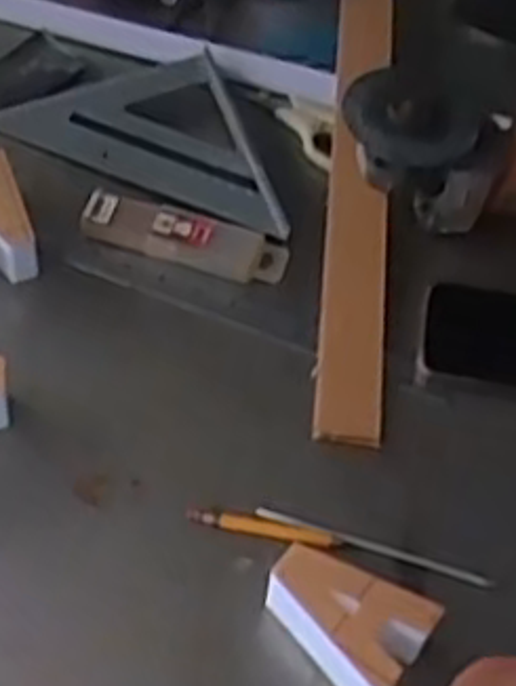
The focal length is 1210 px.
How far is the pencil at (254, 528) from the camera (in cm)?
69.1
